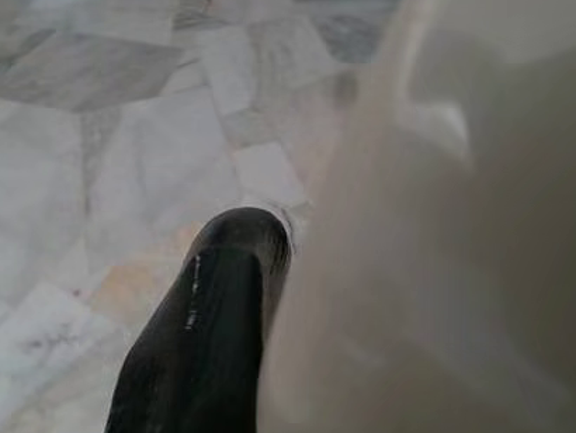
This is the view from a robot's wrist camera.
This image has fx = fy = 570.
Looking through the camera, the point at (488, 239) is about 0.063 metres away.
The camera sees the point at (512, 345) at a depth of 0.065 metres.
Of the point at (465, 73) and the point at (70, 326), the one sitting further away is the point at (70, 326).
